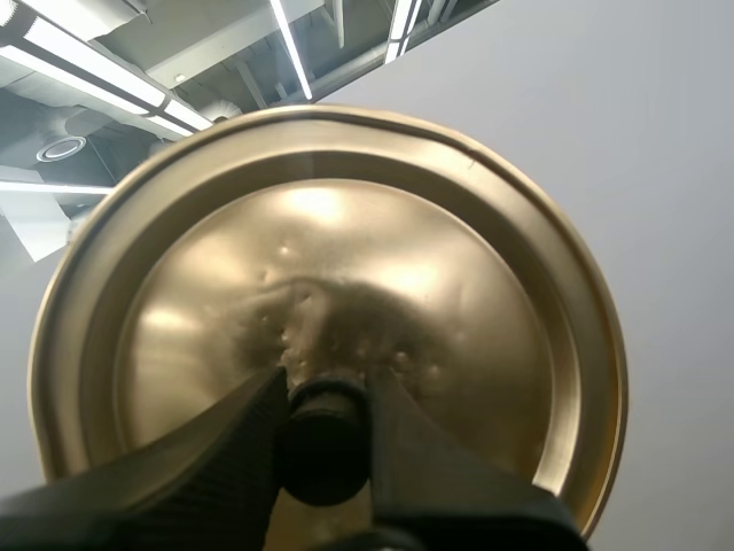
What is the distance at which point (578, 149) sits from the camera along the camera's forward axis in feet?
1.193

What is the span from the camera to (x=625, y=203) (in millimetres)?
373

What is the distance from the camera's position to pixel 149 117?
2.490 metres

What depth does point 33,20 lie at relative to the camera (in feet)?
5.160

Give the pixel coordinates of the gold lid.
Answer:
[435, 263]

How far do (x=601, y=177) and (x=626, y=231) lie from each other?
52 mm

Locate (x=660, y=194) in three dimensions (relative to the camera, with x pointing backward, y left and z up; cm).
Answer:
(-37.3, -24.0, 6.7)

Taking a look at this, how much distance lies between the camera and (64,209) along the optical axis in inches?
102.96

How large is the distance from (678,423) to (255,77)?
3.288 m

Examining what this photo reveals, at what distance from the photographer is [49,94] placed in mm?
2322

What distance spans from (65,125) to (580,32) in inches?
116.56

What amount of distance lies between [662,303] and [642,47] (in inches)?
8.48

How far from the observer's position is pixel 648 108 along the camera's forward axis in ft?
1.189

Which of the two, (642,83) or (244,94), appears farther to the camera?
(244,94)

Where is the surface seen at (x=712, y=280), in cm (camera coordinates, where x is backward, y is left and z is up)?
(-39.0, -29.9, -0.6)

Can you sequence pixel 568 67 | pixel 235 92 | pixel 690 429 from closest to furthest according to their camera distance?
pixel 568 67 < pixel 690 429 < pixel 235 92

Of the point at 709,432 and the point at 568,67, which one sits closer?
the point at 568,67

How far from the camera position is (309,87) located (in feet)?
10.582
